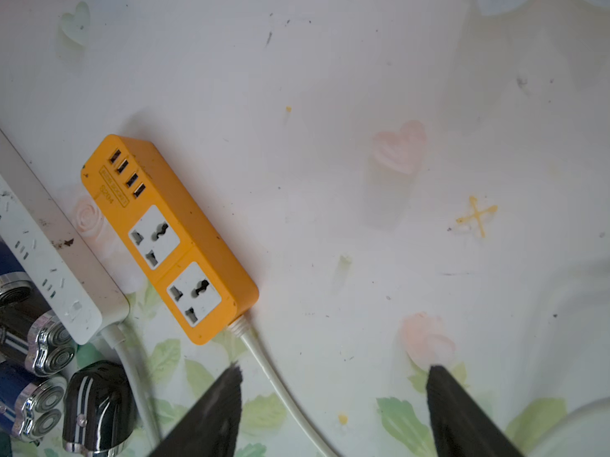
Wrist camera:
Input: If the orange power strip at x=201, y=281 were mistakenly moved to exactly where the white power strip at x=77, y=286 is, would it shift to the left or right?
Output: left
Input: To help a person at the camera spot the white power strip at x=77, y=286, should I tell them it's right or left of the orange power strip at x=201, y=281?
Output: left
